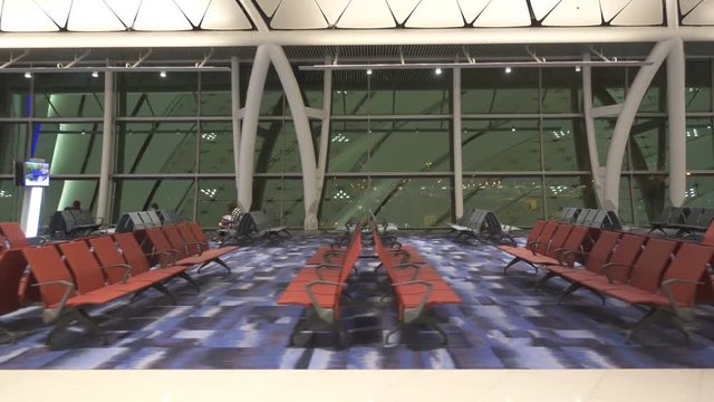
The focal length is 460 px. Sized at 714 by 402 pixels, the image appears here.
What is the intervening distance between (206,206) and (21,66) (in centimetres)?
957

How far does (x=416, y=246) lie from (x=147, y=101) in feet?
39.2

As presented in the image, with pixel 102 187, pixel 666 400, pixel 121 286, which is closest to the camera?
pixel 666 400

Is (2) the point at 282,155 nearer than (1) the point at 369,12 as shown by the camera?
No

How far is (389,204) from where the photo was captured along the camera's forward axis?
1684cm

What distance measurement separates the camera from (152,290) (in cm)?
639

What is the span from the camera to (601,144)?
16.5 m

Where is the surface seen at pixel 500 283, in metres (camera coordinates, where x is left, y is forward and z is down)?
(-2.15, 6.87, 1.23)

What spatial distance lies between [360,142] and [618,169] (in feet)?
28.8

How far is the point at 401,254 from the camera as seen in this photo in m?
6.68

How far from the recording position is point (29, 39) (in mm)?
13148

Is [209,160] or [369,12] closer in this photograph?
[369,12]

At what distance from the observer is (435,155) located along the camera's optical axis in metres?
16.8

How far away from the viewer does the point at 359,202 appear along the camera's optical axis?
16.8 meters

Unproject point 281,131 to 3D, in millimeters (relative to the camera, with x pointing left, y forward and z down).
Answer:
(2794, 17031, -2587)

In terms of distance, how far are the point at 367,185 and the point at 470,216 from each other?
4556mm

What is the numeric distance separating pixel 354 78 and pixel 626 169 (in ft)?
34.0

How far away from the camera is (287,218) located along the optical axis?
16.8 meters

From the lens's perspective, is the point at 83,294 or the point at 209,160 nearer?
the point at 83,294

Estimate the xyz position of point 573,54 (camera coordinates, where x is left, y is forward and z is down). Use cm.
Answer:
(-788, 1667, -533)

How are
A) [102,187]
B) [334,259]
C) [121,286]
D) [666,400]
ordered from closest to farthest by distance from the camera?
[666,400], [121,286], [334,259], [102,187]

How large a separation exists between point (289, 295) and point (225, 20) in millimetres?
10768

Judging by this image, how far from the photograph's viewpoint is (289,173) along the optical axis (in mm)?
16719
